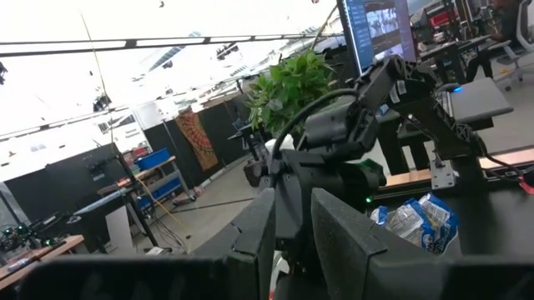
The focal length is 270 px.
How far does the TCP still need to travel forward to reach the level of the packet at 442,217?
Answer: 0.273 m forward.
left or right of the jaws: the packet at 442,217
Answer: Confirmed: right.
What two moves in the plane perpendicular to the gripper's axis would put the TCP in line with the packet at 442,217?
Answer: Shift 0.267 m right and 0.190 m down.
